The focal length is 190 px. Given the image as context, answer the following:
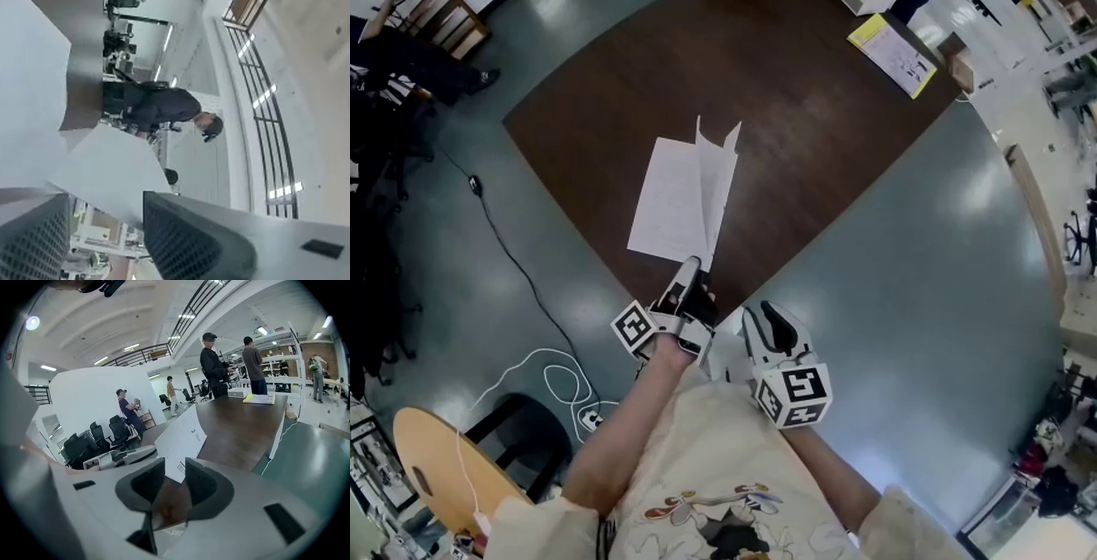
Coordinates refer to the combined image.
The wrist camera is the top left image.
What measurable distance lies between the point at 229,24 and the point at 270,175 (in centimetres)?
359.4

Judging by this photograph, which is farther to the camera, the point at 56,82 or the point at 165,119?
the point at 165,119

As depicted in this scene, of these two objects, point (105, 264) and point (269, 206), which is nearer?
point (269, 206)

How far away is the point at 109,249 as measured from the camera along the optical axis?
1.943 m

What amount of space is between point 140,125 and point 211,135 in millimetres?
593

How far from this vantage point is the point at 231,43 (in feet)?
12.440

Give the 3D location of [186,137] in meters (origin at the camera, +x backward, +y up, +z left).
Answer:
(-5.015, 0.062, -0.287)

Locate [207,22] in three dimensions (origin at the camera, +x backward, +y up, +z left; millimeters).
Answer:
(-4015, 2632, -903)

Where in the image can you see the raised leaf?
[107, 166]

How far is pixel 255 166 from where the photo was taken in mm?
2718

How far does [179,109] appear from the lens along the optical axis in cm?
146.9

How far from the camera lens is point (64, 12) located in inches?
9.67

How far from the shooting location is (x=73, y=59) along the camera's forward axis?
36.5 cm

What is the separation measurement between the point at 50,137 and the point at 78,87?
0.254 metres

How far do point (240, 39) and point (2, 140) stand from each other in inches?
209.87

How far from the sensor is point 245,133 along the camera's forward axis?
2926 millimetres

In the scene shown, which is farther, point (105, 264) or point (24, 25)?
point (105, 264)

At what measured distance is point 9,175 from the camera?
15.6 centimetres
